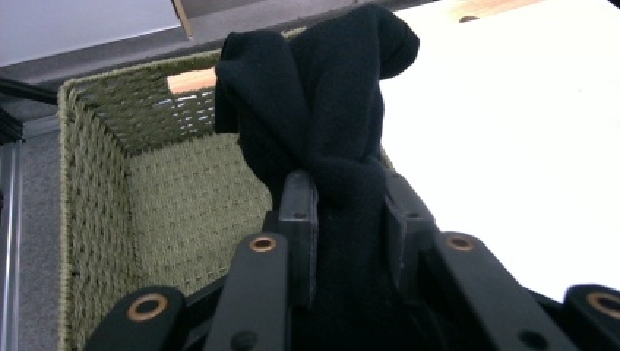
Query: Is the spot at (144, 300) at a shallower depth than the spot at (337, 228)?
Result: Yes.
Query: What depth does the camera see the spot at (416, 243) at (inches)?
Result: 3.1 inches.
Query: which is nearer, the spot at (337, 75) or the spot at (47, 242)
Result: The spot at (337, 75).
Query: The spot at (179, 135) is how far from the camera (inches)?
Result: 16.0 inches.
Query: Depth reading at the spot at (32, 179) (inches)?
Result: 41.0 inches.
